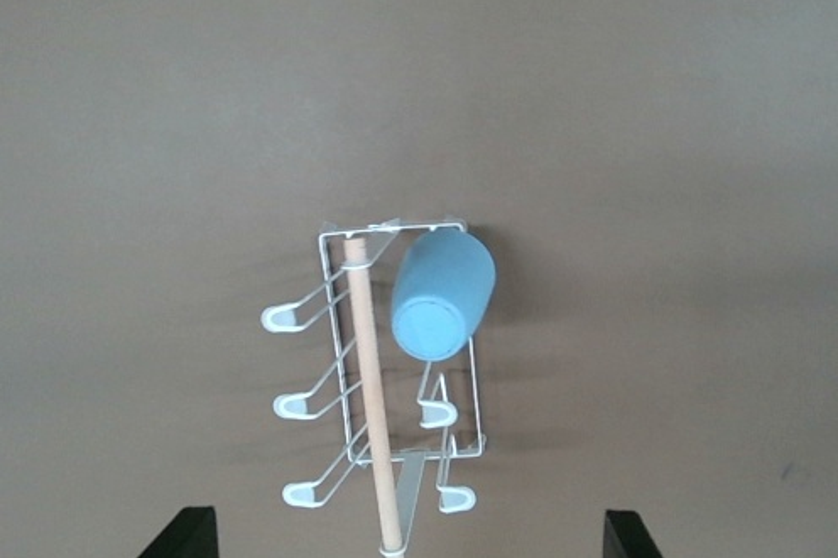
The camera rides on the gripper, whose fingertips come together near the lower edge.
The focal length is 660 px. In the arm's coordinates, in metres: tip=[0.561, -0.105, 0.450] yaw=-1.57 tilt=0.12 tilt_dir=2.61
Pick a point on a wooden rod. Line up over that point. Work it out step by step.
Wooden rod: pixel (365, 332)
Where the gripper would land: (463, 309)
Offset right in the image: about -0.066 m
Offset up in the image: about -0.012 m
Image right, in the arm's axes = (cos(yaw), sin(yaw)) = (cos(-1.57), sin(-1.57)) = (0.001, -1.000)
Image up, in the arm's axes = (-sin(yaw), cos(yaw)) = (1.000, 0.001)
Move = offset right * image right + offset up * image up = -0.066 * (0.001, -1.000) + (-0.012) * (1.000, 0.001) = (-0.012, 0.066) m
New position = tip + move = (0.561, -0.105) + (-0.012, 0.066) = (0.549, -0.039) m
Length of the move = sqrt((-0.012)^2 + 0.066^2) = 0.067 m
Lined up already (within 0.02 m)? 0.067 >= 0.02, so no
